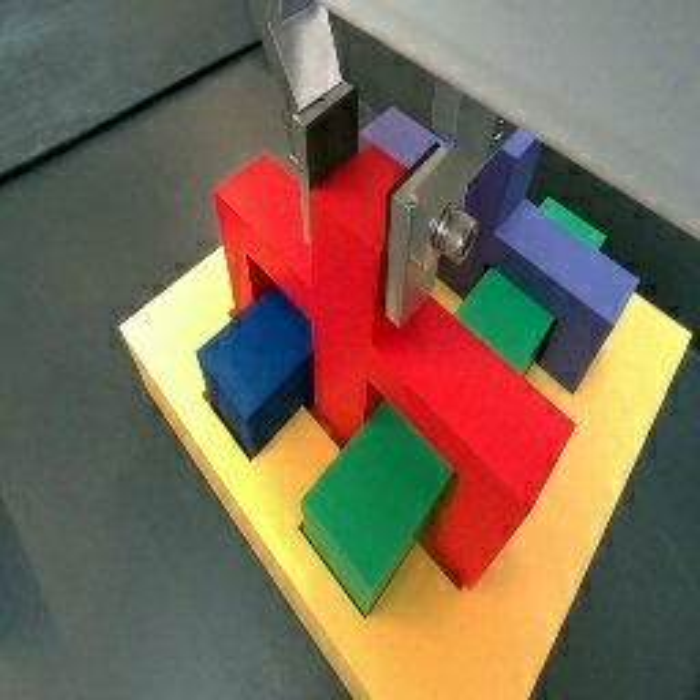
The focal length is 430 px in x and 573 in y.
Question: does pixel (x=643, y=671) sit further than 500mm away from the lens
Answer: no

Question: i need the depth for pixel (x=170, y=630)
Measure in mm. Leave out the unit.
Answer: 213

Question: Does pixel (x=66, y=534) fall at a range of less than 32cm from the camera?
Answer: yes

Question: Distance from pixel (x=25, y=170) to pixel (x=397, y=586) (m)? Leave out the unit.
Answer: 0.408

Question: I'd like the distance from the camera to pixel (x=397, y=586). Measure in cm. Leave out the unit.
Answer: 17.5

